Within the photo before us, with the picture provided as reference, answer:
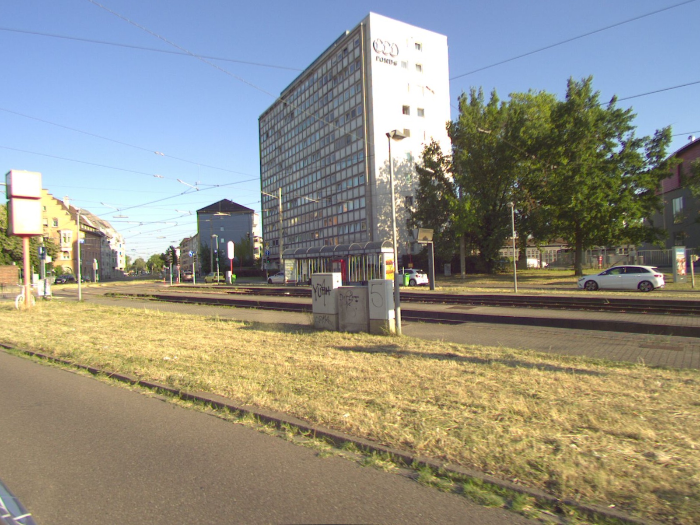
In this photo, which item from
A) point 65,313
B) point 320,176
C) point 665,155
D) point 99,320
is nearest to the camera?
point 99,320

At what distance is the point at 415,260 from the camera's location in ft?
153

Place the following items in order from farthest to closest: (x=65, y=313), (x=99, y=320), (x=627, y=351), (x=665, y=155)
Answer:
(x=665, y=155) > (x=65, y=313) > (x=99, y=320) > (x=627, y=351)

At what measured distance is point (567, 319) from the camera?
39.8ft

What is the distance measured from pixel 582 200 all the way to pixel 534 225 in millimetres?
5470

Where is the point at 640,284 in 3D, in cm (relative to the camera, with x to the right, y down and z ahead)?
(1660, 123, 2563)

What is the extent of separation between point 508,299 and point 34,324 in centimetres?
1864

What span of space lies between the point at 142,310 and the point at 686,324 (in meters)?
17.5

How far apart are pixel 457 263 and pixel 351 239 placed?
1730 centimetres

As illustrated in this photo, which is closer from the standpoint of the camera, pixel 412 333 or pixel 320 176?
pixel 412 333

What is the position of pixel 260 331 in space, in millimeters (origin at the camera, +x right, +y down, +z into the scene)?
(-2234, 1678, 10790)

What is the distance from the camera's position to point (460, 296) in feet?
73.3

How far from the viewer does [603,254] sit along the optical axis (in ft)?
140

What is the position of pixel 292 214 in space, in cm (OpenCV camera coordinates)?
(-987, -797, 7423)

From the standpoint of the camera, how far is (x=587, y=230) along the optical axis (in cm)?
3502

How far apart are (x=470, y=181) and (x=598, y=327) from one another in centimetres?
2719

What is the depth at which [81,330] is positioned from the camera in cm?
1108

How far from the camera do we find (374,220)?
180 feet

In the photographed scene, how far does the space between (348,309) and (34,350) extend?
252 inches

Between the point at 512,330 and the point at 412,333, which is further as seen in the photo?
the point at 512,330

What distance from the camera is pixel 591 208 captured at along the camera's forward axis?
30976 millimetres

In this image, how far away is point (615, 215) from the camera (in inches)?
1285
